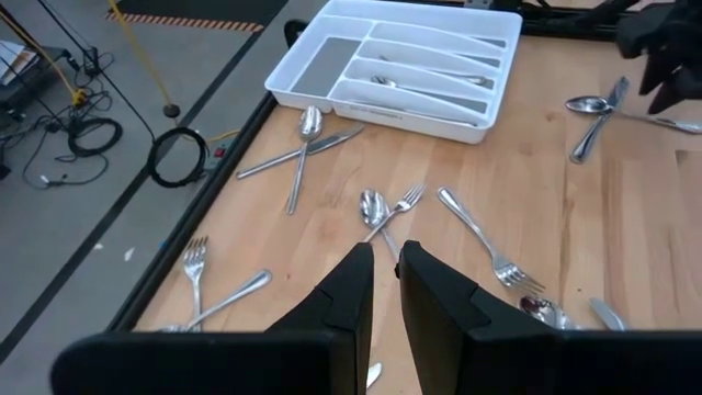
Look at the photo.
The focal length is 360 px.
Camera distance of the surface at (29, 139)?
213.7 centimeters
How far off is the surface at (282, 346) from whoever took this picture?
3.5 centimeters
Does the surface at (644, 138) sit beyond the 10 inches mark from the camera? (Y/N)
Y
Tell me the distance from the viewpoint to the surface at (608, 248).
43.7 centimeters
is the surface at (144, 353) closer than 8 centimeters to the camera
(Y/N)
Y
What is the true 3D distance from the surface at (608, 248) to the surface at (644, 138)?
20.8 centimeters
